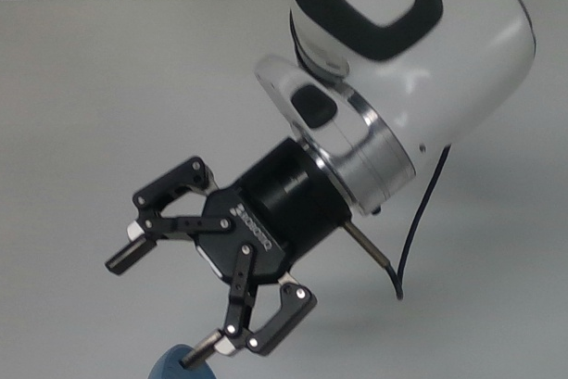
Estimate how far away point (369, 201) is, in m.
0.581
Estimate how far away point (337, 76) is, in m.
0.661
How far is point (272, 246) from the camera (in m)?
0.584
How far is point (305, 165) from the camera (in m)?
0.564
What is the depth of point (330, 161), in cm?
57.0
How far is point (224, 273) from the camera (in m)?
0.584
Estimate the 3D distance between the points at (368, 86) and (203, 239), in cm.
15.8
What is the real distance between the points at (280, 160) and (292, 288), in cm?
9.0
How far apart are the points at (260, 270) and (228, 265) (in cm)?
2.4
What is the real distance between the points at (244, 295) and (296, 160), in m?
0.100
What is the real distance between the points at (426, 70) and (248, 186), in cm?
14.5
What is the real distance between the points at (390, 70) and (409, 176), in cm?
7.4
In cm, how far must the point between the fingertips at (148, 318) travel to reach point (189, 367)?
5.0
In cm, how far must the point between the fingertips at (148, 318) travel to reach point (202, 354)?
5.2
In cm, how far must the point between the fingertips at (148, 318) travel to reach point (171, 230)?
6.6
